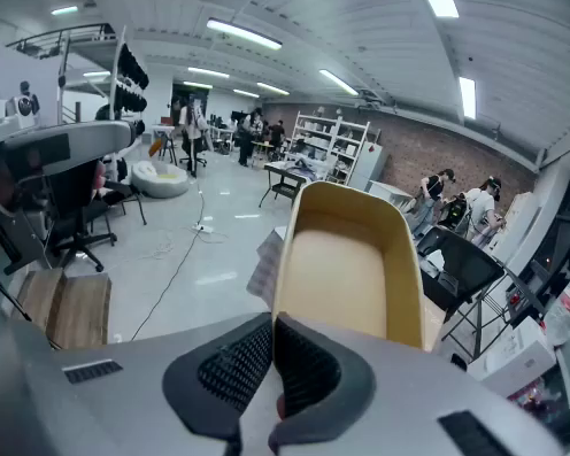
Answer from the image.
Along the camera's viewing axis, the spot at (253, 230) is 2.418 meters out.
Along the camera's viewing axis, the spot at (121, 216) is 1.825 meters out.
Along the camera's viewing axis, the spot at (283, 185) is 3.138 meters out.
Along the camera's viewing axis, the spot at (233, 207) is 2.833 meters out.
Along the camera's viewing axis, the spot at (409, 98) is 3.505 meters out.
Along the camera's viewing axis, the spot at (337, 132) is 5.563 meters out.
